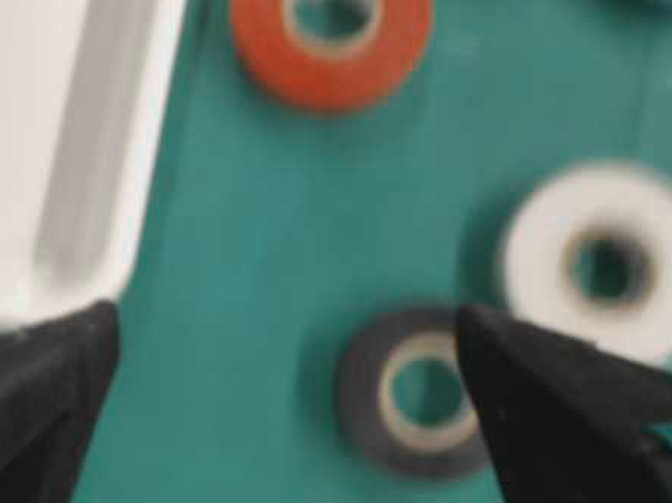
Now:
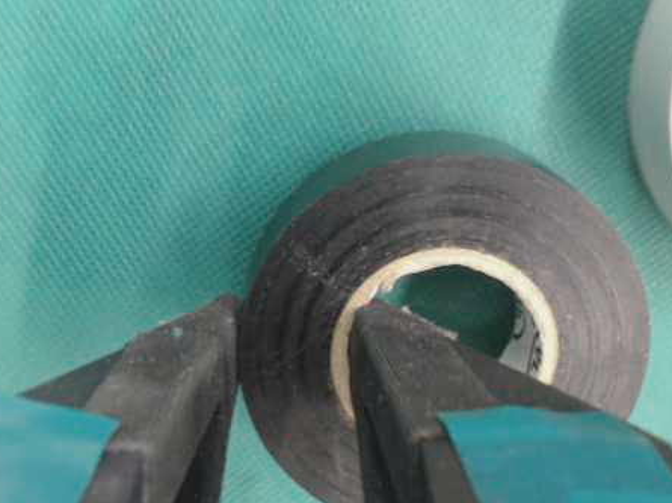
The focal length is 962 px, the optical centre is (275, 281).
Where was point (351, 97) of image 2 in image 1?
[366, 267]
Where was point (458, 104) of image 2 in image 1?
[417, 271]
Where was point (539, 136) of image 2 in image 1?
[457, 286]
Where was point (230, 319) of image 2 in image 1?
on the gripper
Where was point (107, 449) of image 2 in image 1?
on the gripper
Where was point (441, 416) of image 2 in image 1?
on the gripper
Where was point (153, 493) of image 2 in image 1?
on the gripper
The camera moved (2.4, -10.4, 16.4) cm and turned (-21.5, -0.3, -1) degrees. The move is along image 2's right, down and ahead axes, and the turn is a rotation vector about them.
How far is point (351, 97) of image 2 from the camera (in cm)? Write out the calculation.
In image 1: (366, 267)
Lens distortion: small
Corrected for the turn = (366, 267) rotated by (21.5, 0.3, 1) degrees = (382, -112)
Shift in y = -112 - 97 = -209 px
Pixels from centre = -112 - 281 = -393 px
Depth = (focal length * move down - pixels from centre * move ahead) / shift = (962 * (-10.4) - (-393) * 16.4) / (-209) = (-10004.8 - (-6445.2)) / (-209) = -3559.6 / (-209) = 17.0 cm
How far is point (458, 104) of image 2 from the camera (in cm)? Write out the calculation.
In image 1: (417, 271)
Lens distortion: small
Corrected for the turn = (417, 271) rotated by (21.5, 0.3, 1) degrees = (437, -107)
Shift in y = -107 - 104 = -211 px
Pixels from centre = -107 - 281 = -388 px
Depth = (focal length * move down - pixels from centre * move ahead) / shift = (962 * (-10.4) - (-388) * 16.4) / (-211) = (-10004.8 - (-6363.2)) / (-211) = -3641.6 / (-211) = 17.3 cm
